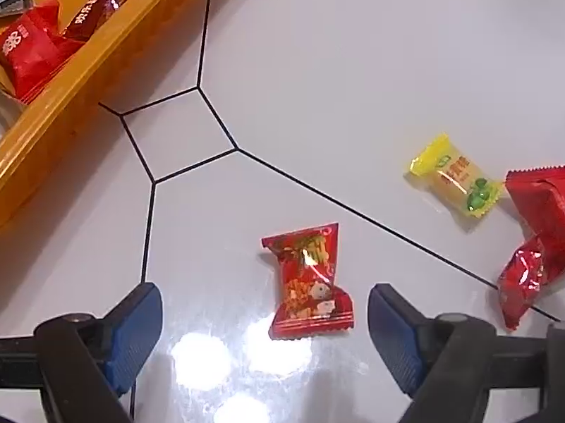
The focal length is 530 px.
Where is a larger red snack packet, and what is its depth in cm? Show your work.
Location: (313, 306)
Endpoints: (297, 232), (313, 332)
Size in pixels = sqrt((313 - 297)^2 + (332 - 232)^2) = 101 px
Real size: about 4.2 cm
Distance from the camera = focal length * real size / size in pixels = 530 * 4.2 / 101 = 22.0 cm
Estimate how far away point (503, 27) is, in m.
0.34
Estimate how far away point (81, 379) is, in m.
0.07
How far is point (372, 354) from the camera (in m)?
0.21
